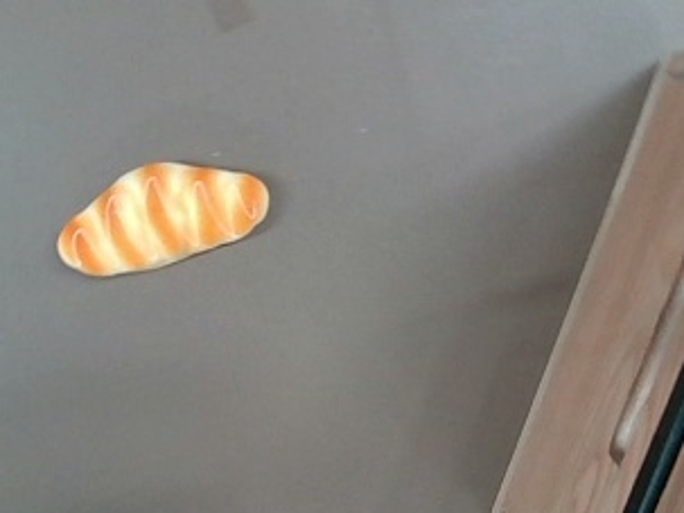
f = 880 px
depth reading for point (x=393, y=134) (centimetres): 56.8
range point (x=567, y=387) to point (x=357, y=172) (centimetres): 18.9
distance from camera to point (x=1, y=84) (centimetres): 55.7
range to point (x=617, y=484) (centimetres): 41.8
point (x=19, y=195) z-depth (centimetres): 56.7
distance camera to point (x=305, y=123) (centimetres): 56.6
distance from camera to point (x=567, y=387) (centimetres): 53.0
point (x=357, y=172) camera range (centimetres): 57.1
